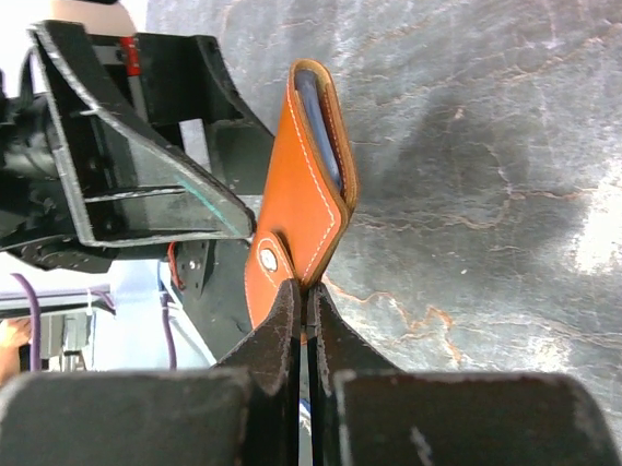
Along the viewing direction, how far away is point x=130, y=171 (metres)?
0.203 metres
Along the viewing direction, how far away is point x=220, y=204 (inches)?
7.6 inches
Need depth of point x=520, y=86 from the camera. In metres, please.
0.160 metres
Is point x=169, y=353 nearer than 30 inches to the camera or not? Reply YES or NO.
YES
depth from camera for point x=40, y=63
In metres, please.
0.181 metres
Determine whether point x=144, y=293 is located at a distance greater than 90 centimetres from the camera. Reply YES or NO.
NO
